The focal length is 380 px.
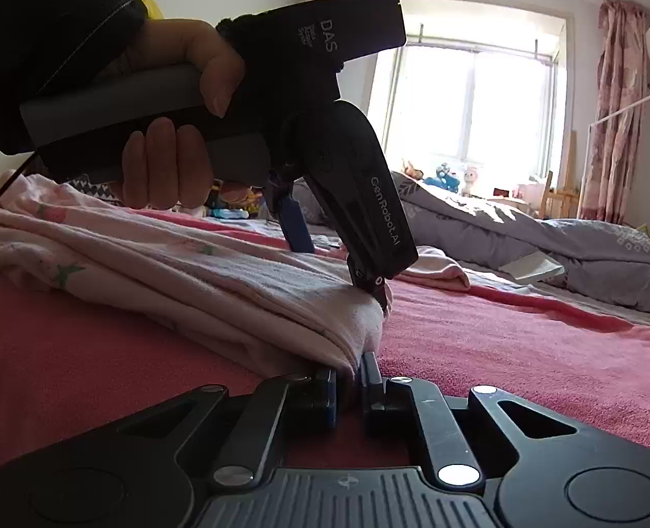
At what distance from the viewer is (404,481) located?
0.054 m

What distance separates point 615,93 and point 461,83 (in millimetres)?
1506

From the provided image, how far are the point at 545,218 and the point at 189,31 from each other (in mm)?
2650

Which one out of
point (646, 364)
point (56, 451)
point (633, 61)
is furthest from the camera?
point (633, 61)

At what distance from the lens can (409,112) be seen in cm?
331.7

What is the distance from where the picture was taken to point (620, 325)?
453 mm

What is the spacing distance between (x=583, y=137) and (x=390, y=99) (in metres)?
1.795

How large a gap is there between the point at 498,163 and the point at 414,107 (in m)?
0.928

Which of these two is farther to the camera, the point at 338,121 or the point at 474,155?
the point at 474,155

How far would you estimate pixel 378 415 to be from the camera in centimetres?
9.2

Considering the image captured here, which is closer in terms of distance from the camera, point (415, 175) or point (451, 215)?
point (451, 215)

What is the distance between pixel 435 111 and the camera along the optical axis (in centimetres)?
321.1

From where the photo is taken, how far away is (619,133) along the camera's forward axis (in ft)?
5.953

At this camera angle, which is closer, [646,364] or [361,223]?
[361,223]

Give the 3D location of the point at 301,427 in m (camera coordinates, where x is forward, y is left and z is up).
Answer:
(0.093, 0.006, -0.042)

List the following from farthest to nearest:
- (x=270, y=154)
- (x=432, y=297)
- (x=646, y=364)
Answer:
1. (x=432, y=297)
2. (x=646, y=364)
3. (x=270, y=154)

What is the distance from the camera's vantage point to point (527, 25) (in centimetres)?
236.7

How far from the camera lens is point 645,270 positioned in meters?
0.798

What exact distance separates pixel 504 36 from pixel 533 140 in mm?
994

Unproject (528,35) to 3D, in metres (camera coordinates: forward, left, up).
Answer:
(2.528, -1.705, 1.990)

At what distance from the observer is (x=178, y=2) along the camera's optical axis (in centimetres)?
166.3

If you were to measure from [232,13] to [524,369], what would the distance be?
2663mm

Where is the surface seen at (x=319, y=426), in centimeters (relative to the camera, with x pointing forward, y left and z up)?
(9.4, 0.2, -4.2)
